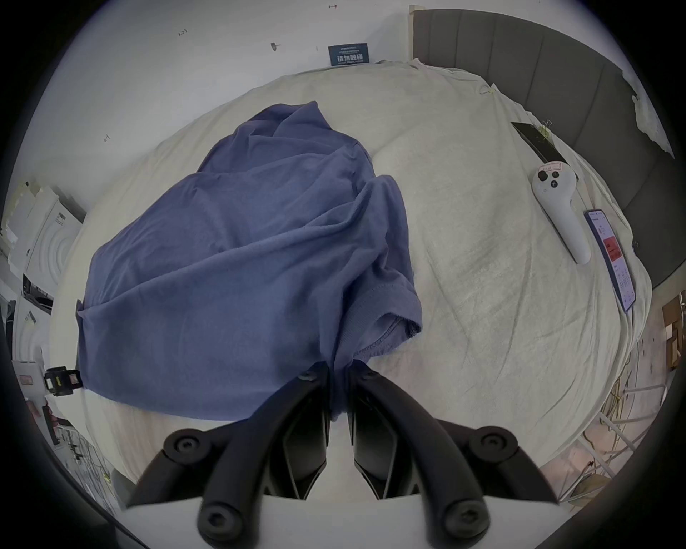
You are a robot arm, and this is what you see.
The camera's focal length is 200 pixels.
Depth-wise, which is further back, the spot at x=382, y=226 or the spot at x=364, y=349? Use a full sentence. Of the spot at x=382, y=226 and the spot at x=364, y=349, the more distant from the viewpoint is the spot at x=382, y=226.
What depth does the camera see the spot at x=516, y=294 at? Use a full sentence. The distance from the camera to the spot at x=516, y=294 is 129mm.
Judging from the image, how far is the spot at x=253, y=321 from the spot at x=371, y=344? Use a full sentence. Taking depth into account, the spot at x=253, y=321 and the spot at x=371, y=344 are 91mm apart.
Tell me how far into the scene the spot at x=253, y=321 sits, measured from the camera. Use a full sentence. The spot at x=253, y=321 appears at a camera distance of 146mm.
